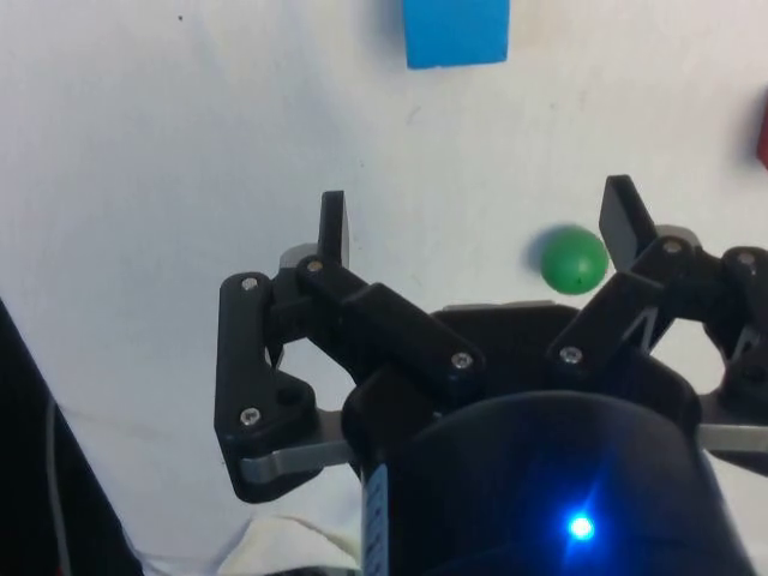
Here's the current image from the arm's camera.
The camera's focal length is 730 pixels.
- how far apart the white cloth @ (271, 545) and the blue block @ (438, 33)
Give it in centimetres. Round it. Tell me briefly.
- Estimated: 56 centimeters.
